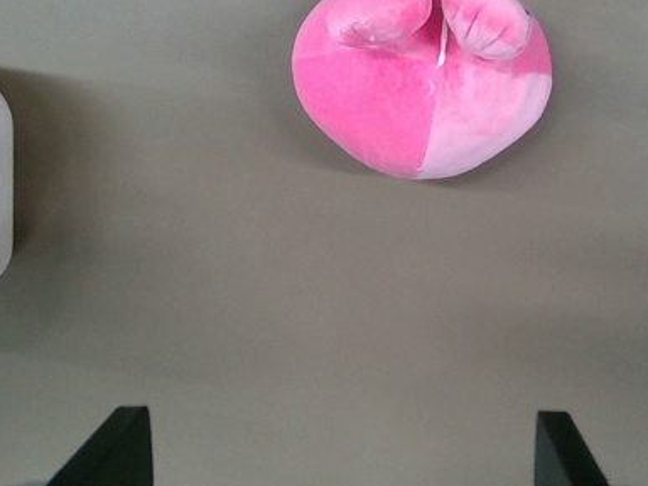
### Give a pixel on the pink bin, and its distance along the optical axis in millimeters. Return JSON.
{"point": null, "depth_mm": null}

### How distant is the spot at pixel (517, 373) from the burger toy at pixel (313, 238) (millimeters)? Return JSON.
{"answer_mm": null}

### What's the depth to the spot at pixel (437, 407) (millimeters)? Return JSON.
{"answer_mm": 607}

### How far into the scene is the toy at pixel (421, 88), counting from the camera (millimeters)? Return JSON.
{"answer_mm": 391}

